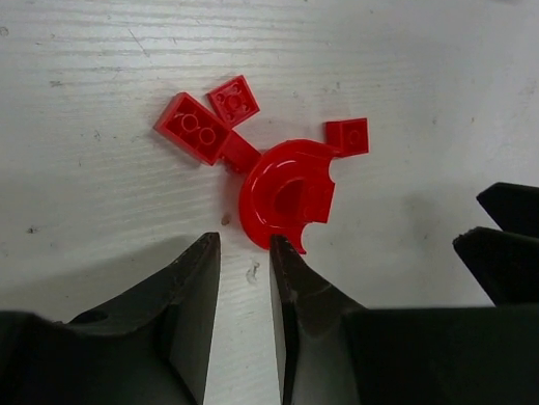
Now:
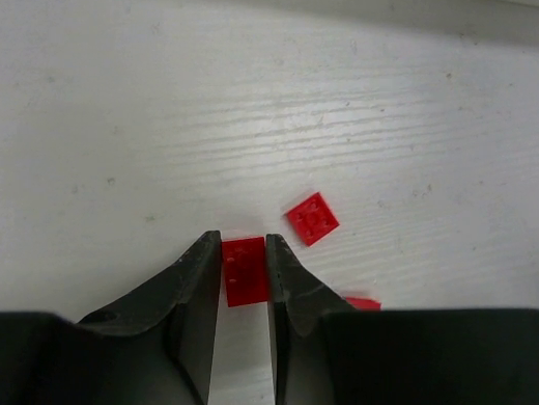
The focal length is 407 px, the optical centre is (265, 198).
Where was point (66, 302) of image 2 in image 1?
out of view
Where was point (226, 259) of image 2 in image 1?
moved
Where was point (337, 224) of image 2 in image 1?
[257, 110]
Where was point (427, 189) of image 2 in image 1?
[336, 86]
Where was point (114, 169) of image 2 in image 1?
[6, 17]
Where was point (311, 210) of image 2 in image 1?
[233, 93]
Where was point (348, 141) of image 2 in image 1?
[272, 27]
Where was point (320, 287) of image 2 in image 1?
on the gripper
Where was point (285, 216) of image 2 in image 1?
[207, 96]
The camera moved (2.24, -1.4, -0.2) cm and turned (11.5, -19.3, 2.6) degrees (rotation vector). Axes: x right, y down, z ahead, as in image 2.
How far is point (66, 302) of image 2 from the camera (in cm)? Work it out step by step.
Same point in image 1: out of view, so can't triangulate
Depth by eye ≈ 14.6 cm
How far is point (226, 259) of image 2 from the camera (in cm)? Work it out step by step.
Same point in image 1: it moved, so can't triangulate
Depth by eye ≈ 15.0 cm
